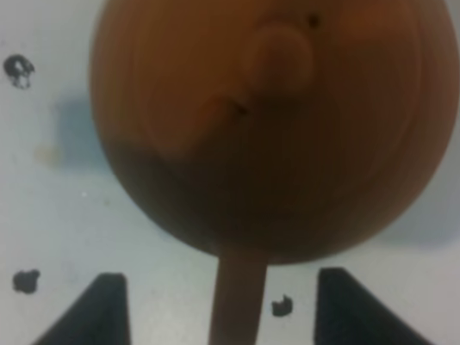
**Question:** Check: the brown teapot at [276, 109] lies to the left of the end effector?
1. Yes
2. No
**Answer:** 2

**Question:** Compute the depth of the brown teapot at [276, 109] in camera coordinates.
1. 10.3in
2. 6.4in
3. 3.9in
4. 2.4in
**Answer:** 3

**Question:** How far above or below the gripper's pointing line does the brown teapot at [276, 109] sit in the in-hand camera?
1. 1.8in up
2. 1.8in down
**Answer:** 1

